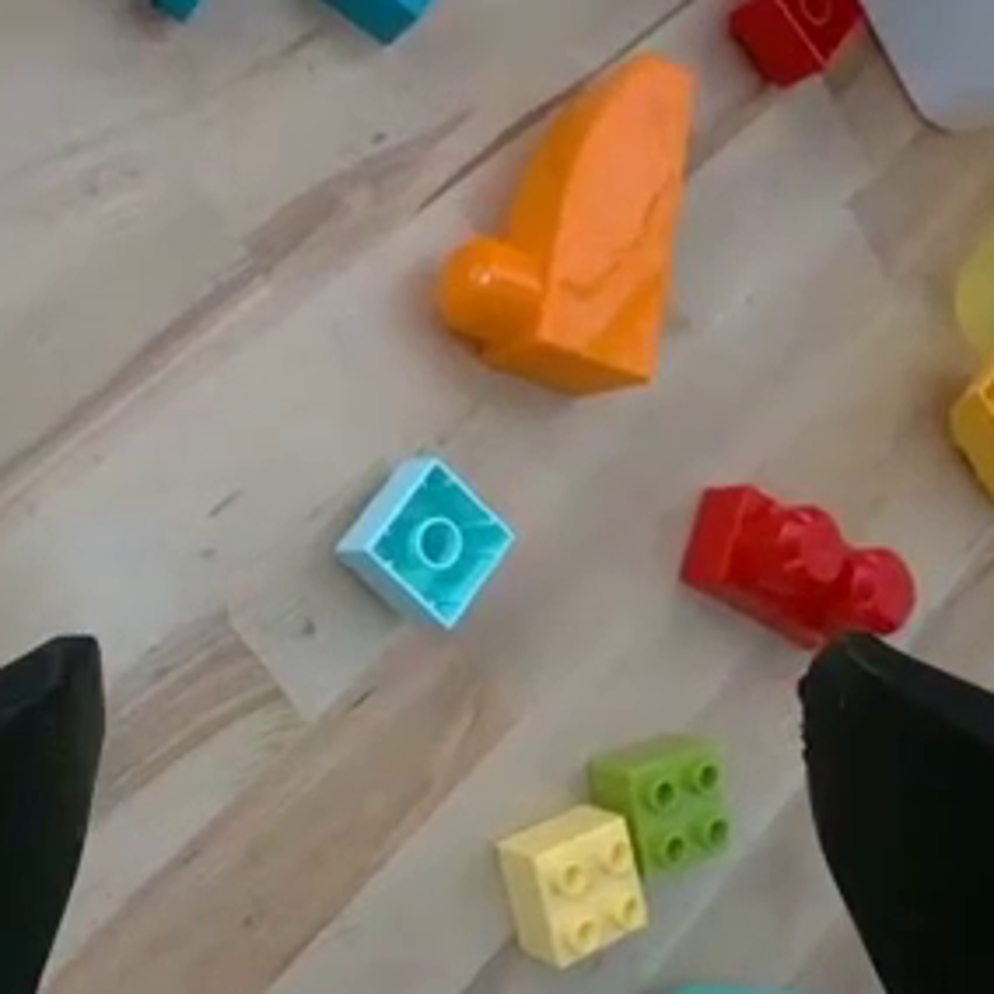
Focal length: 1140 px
Which direction, left or right from the camera's perspective, does the cyan block located at <425, 544> travel if someone pushes it directly away from the red block located at <775, 561>?
left

Which direction word would guide someone correctly about where the green block located at <659, 782> is relative to the cyan block located at <425, 544>, left or right?
right

